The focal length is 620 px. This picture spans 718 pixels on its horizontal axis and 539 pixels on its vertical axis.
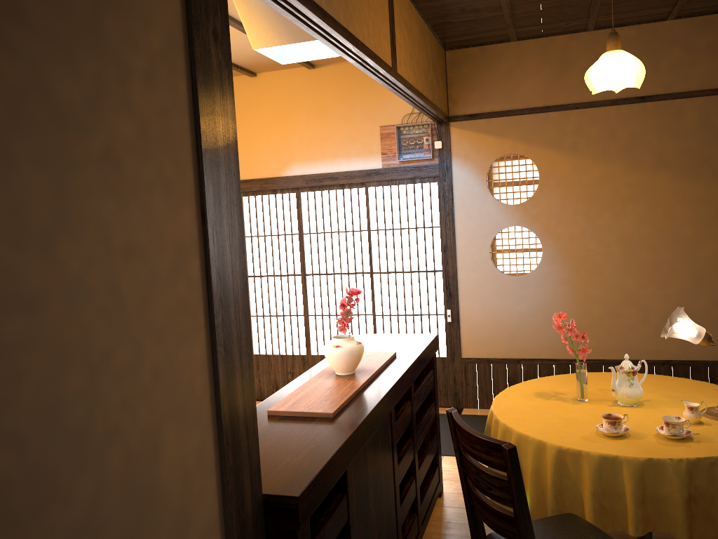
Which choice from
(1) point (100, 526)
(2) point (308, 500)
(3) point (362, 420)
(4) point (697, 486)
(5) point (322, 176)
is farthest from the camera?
(5) point (322, 176)

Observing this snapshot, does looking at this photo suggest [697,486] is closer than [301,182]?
Yes

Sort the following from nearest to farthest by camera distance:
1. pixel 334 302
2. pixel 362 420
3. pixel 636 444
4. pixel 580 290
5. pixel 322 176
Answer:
pixel 362 420
pixel 636 444
pixel 580 290
pixel 322 176
pixel 334 302

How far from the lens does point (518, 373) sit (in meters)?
5.20

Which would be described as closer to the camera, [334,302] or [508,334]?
[508,334]

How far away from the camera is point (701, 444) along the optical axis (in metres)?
2.54

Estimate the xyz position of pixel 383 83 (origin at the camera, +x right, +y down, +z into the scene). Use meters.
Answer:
(0.14, -0.94, 3.50)

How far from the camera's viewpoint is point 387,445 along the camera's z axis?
2.62 m

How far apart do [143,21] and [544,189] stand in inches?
166

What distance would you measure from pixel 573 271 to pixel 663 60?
173 cm

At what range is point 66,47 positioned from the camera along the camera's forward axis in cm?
109

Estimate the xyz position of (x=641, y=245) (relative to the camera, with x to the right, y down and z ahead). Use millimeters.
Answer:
(2209, -48, 4853)

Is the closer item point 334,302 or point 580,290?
point 580,290

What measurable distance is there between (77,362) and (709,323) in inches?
191

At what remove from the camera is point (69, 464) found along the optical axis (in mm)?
1053

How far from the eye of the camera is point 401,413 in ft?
9.48

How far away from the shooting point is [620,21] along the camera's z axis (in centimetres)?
467

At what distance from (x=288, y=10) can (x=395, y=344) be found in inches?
77.5

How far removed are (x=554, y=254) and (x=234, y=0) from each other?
311cm

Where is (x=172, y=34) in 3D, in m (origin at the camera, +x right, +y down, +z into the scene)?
(-0.42, -0.49, 1.40)

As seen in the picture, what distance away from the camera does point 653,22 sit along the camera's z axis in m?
4.71

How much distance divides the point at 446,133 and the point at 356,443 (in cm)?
356

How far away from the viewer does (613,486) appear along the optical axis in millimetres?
2499
